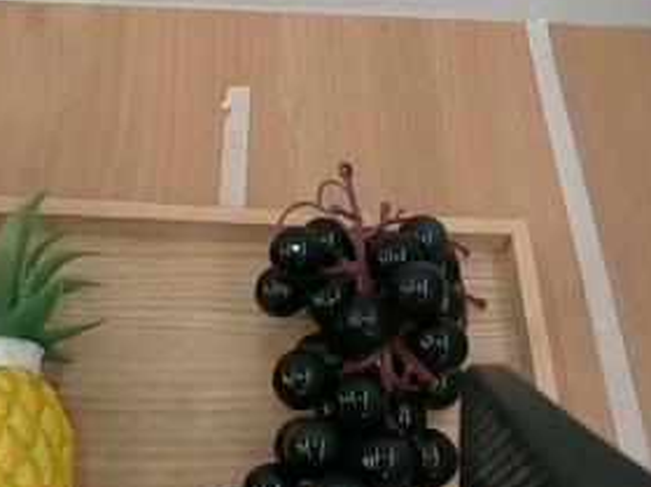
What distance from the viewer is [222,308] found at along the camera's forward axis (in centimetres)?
38.0

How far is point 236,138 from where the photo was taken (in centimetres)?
44.1

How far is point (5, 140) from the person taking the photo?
0.431 m

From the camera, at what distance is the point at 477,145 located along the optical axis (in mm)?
448

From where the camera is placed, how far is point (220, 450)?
34.9cm

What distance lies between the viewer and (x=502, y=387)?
10.9cm

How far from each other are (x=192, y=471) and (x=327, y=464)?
6.2cm

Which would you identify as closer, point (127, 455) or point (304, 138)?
point (127, 455)

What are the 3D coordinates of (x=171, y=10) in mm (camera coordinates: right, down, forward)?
(-85, -128, 486)

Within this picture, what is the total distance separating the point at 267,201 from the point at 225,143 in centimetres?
4.1

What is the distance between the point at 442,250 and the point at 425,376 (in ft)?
0.189

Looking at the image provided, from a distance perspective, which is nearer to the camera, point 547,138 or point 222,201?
point 222,201

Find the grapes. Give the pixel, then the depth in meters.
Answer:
(353, 401), 0.315 meters

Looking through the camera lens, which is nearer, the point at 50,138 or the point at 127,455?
the point at 127,455

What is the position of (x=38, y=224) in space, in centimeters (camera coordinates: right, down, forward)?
(-12.3, -0.8, 38.7)

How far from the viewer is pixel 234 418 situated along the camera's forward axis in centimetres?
35.6

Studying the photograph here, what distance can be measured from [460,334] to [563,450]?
240 millimetres

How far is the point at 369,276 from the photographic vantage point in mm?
350
